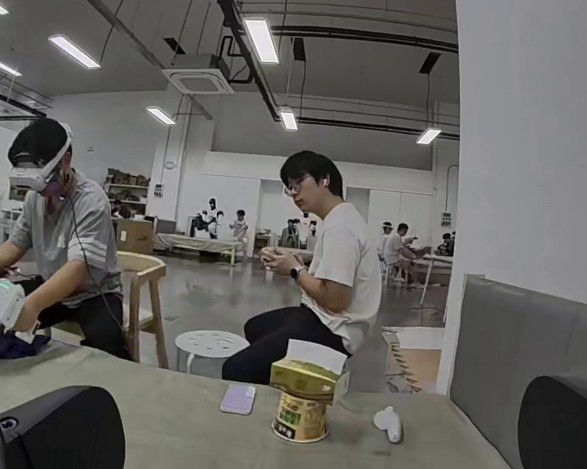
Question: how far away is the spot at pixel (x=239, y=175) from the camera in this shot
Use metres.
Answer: Measured from the camera, the spot at pixel (x=239, y=175) is 9.13 m away.

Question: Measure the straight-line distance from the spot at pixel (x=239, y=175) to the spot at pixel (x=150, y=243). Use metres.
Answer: The distance of the spot at pixel (x=239, y=175) from the spot at pixel (x=150, y=243) is about 2.91 m.

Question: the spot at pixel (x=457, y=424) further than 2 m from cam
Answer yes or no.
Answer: No

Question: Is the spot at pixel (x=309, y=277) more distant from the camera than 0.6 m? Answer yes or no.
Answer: Yes

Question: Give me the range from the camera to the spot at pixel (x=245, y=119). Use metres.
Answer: Measured from the camera, the spot at pixel (x=245, y=119) is 9.12 m away.

